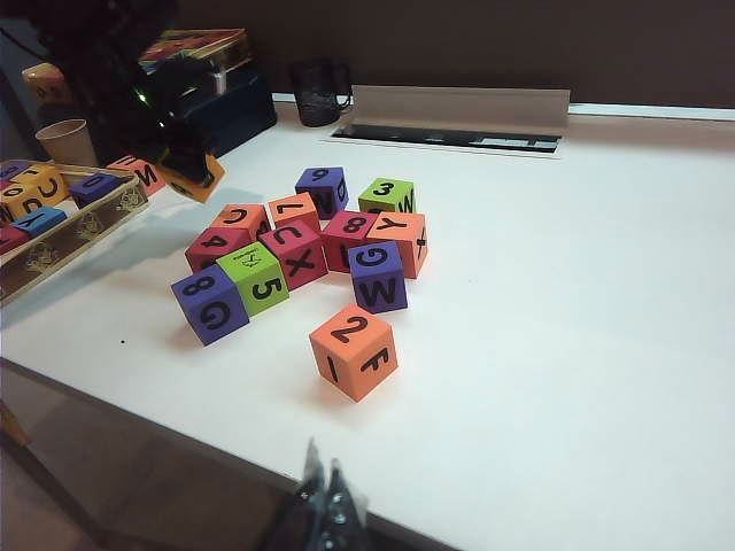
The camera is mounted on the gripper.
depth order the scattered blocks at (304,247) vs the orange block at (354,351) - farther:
scattered blocks
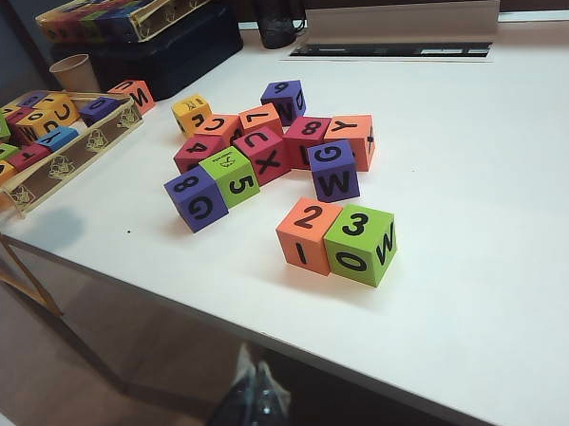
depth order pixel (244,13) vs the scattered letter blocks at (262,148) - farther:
pixel (244,13)
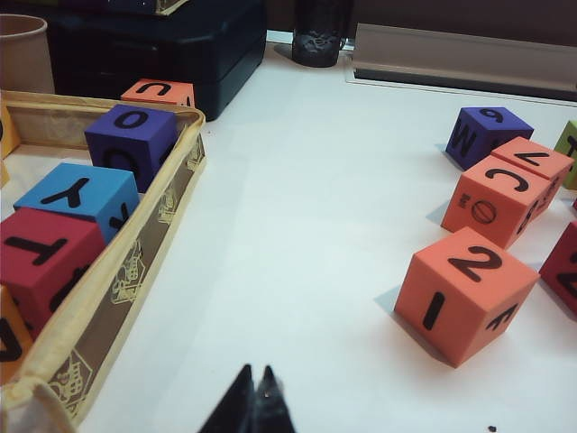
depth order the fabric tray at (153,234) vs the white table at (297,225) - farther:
white table
